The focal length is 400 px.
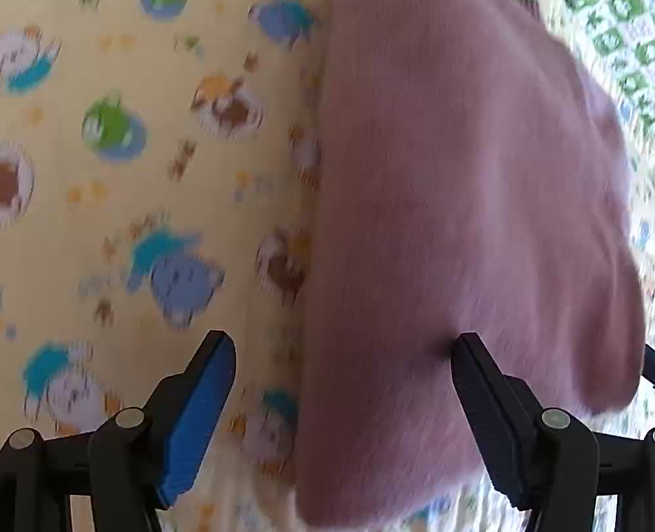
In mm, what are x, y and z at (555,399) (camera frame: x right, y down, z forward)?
(121, 74, 184)

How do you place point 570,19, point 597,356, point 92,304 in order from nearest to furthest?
point 92,304 < point 597,356 < point 570,19

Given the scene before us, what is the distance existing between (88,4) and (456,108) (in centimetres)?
17.6

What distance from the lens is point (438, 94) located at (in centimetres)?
14.3

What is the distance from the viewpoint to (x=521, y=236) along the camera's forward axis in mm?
166

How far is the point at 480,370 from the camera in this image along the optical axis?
0.097 metres

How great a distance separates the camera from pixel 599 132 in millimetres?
236

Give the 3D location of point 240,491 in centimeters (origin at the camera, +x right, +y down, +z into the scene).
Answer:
(-3.6, 9.3, 14.6)

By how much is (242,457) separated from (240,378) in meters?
0.034

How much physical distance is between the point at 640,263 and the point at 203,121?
518 millimetres

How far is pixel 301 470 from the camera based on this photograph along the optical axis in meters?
0.150

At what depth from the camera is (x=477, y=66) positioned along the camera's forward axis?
0.147 m

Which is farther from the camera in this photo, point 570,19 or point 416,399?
point 570,19

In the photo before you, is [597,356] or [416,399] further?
[597,356]

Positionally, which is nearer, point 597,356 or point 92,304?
point 92,304

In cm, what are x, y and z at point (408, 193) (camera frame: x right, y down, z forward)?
(2.9, -2.6, 13.9)

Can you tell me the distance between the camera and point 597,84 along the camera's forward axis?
251mm

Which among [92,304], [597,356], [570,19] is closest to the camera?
[92,304]

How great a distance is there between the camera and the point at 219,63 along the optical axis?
0.171 meters

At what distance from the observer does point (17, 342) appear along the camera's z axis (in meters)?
0.112

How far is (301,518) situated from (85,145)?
0.177 m

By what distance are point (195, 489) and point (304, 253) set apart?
4.45 inches

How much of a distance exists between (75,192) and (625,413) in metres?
0.510
